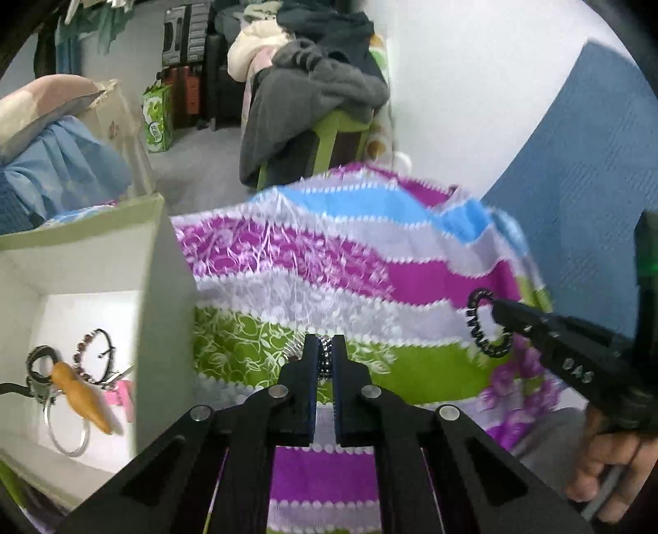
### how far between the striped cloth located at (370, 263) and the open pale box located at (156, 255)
About 21.4 centimetres.

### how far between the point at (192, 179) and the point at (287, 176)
About 48.7 centimetres.

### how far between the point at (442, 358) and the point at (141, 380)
About 24.7 centimetres.

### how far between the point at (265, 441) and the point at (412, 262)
About 28.3 centimetres.

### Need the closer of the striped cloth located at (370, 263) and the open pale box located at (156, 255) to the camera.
The open pale box.

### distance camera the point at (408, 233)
About 32.2 centimetres.

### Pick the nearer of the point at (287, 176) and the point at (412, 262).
The point at (412, 262).

